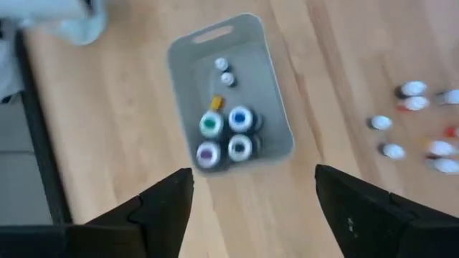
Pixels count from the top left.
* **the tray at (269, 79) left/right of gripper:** Right
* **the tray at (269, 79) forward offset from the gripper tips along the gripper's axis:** 267 mm
